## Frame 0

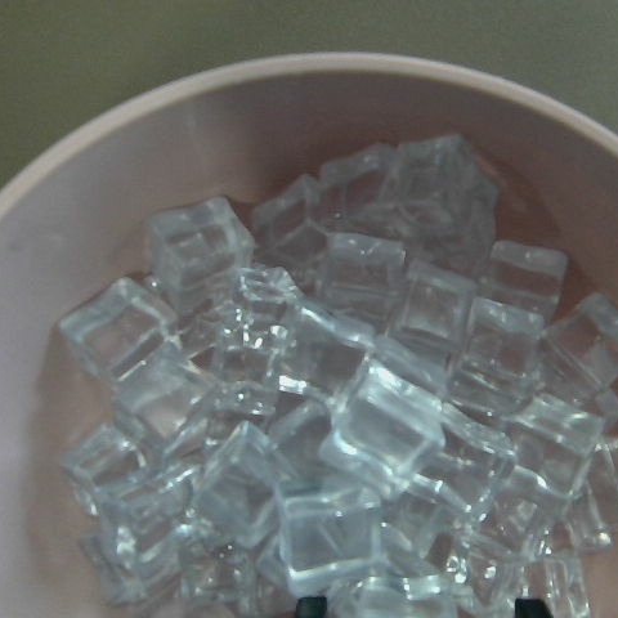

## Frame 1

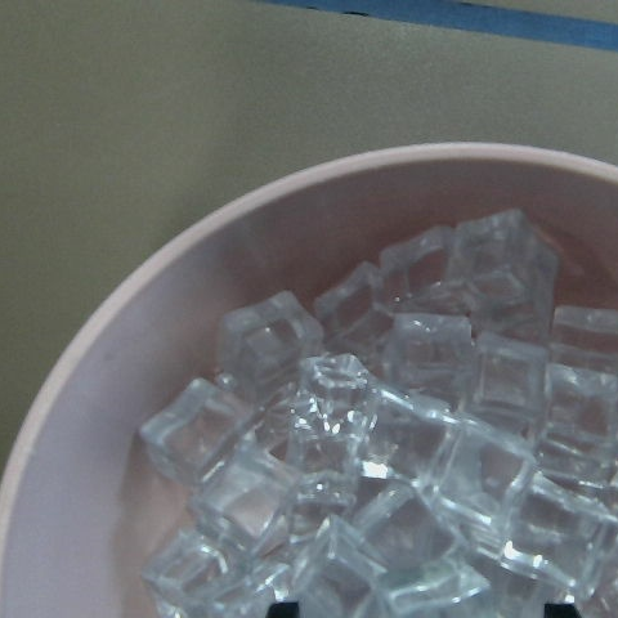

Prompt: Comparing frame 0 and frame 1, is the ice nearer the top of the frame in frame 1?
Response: no

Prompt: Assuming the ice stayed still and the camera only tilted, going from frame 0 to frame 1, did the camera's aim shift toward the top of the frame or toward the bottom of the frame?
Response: toward the top of the frame

